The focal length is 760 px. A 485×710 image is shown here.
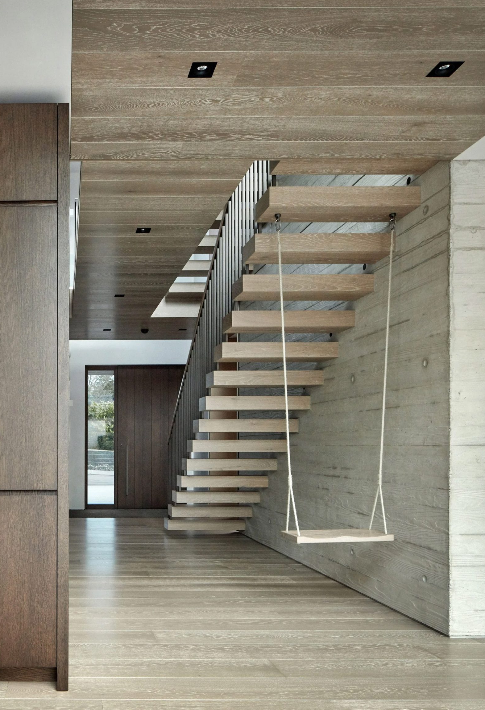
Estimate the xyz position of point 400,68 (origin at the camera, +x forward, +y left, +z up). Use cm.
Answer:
(295, -62, 112)

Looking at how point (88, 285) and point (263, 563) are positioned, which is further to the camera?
point (88, 285)

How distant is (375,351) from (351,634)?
1.76 metres

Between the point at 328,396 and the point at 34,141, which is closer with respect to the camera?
the point at 34,141

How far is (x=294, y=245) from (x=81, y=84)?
1.98m

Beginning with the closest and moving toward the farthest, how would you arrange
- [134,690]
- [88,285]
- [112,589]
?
[134,690]
[112,589]
[88,285]

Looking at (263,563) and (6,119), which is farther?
(263,563)

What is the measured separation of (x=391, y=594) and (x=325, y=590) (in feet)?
2.38

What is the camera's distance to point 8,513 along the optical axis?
10.0 feet

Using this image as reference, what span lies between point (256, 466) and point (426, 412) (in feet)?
10.8

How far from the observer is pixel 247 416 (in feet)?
27.8

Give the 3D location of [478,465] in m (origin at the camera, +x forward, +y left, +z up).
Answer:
(3.77, -1.17, -0.55)

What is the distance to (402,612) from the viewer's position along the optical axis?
4297 mm

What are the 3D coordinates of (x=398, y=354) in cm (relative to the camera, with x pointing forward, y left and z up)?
(443, -91, 0)

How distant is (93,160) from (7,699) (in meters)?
2.49

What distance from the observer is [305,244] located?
4.69 meters

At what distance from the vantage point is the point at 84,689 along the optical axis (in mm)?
2953

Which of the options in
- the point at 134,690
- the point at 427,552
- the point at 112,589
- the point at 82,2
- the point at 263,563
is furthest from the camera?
the point at 263,563

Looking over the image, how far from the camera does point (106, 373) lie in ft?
39.1

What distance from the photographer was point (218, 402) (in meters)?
6.72

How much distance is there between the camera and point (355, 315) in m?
5.26

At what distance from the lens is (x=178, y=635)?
3.82 metres

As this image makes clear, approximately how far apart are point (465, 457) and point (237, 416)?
462 centimetres
